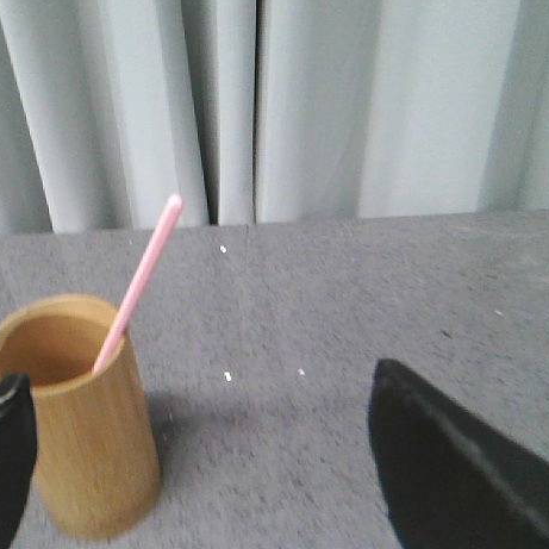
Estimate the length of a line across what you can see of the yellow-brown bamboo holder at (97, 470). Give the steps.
Physical size ≈ 15.0 cm
Opposite edges: (33, 302), (133, 524)
Apparent size = √((133 − 33)² + (524 − 302)²) = 243 px
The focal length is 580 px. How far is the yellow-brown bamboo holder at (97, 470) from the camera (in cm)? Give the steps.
Depth = focal length × physical size / apparent size = 580 × 15.0 / 243 = 35.8 cm
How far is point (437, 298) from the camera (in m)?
0.521
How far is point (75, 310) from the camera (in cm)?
35.8
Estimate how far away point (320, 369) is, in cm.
46.4
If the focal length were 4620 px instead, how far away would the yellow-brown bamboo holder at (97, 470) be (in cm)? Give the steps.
Depth = focal length × physical size / apparent size = 4620 × 15.0 / 243 = 285.2 cm
